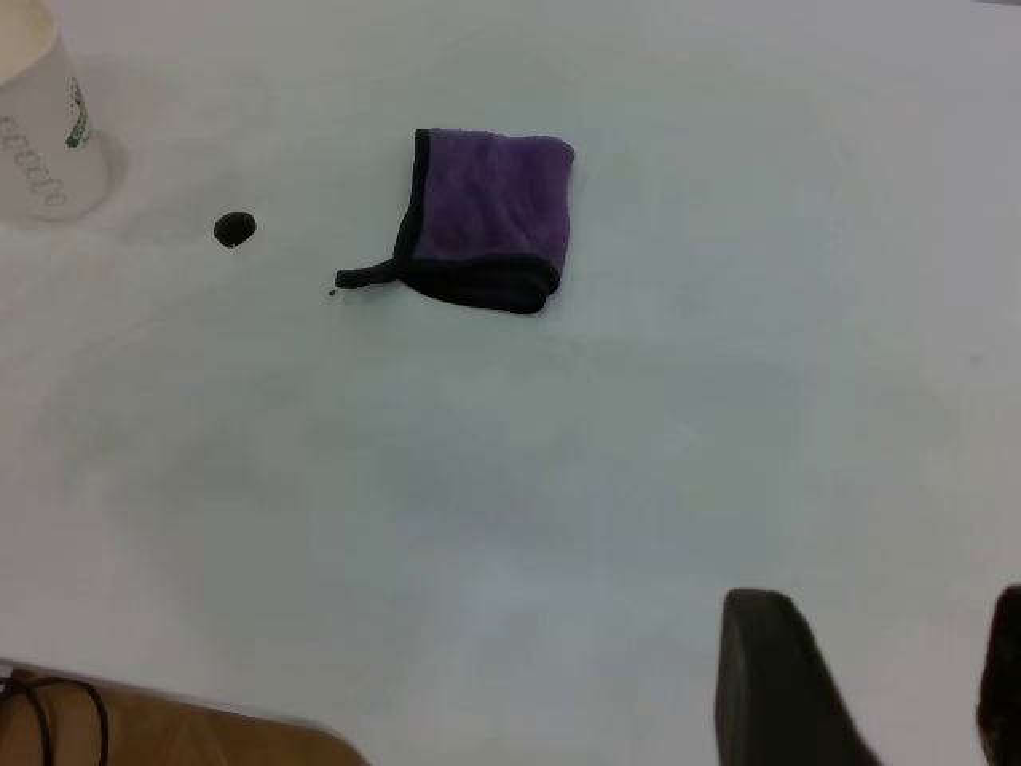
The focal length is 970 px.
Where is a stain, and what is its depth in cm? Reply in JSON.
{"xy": [236, 230], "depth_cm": 60.8}
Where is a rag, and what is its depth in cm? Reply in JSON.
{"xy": [484, 219], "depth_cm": 58.0}
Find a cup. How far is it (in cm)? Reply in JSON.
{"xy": [47, 128], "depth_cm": 55.3}
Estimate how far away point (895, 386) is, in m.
0.533
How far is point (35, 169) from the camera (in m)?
0.572
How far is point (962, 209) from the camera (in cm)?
59.3
